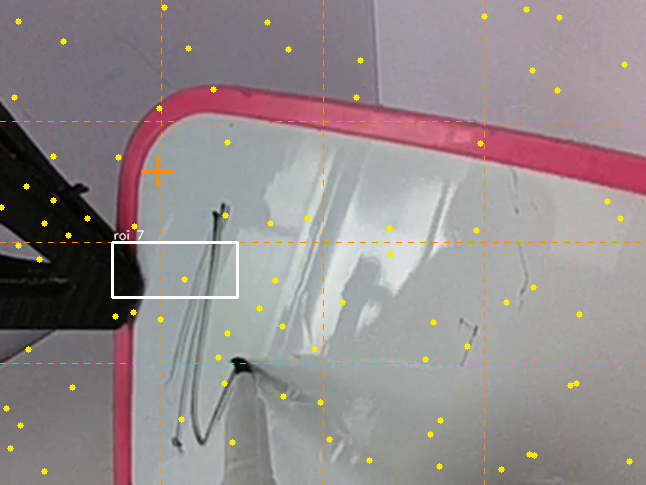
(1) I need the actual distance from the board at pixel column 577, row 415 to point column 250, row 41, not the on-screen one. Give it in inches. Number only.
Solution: 20
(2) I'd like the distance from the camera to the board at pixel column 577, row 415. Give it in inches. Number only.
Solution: 4
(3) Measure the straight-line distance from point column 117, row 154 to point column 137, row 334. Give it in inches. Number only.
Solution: 14
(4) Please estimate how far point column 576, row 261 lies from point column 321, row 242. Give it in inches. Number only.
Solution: 2
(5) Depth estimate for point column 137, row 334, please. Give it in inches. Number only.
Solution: 6
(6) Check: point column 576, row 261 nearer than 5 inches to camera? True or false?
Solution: True.
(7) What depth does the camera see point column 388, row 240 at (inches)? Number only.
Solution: 5
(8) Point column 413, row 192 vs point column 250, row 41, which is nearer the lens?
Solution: point column 413, row 192
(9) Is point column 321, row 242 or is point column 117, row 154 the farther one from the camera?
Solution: point column 117, row 154
